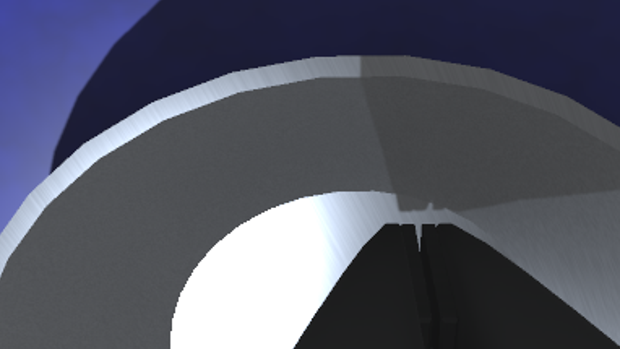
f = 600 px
[request] How much distance lies between the plate near (x=278, y=206) and pixel (x=555, y=278), point to point, in cm? Answer in a sentence.
[reply] Going straight from the plate near (x=278, y=206) to pixel (x=555, y=278) covers 5.7 centimetres.
[request] I'd like the distance from the camera to the plate near (x=278, y=206). (in cm) Answer in a sentence.
[reply] Along the camera's viewing axis, the plate near (x=278, y=206) is 11.6 centimetres out.
[request] Which is farther out, pixel (x=586, y=299) or pixel (x=494, y=85)? Answer in a sentence.
[reply] Seen from the camera, of pixel (x=586, y=299) and pixel (x=494, y=85) the further one is pixel (x=586, y=299).
[request] Checking: how far is pixel (x=187, y=249) from my camera right now, in cm? Answer in a sentence.
[reply] By my estimate, pixel (x=187, y=249) is 11.8 centimetres from the camera.
[request] Compute the depth of pixel (x=460, y=218) in camera coordinates. (in cm) Answer in a sentence.
[reply] From where the picture was taken, pixel (x=460, y=218) is about 11.6 centimetres away.
[request] How far is pixel (x=460, y=218) away from pixel (x=586, y=299), in cm? Answer in a sentence.
[reply] The actual distance between pixel (x=460, y=218) and pixel (x=586, y=299) is close to 3.0 centimetres.
[request] Checking: how far is pixel (x=182, y=278) from my camera right now, in cm? Answer in a sentence.
[reply] The camera's distance to pixel (x=182, y=278) comes out to 12.3 centimetres.
[request] Distance of pixel (x=494, y=85) relative to pixel (x=133, y=56), in cm? Answer in a sentence.
[reply] The distance of pixel (x=133, y=56) from pixel (x=494, y=85) is about 6.4 centimetres.
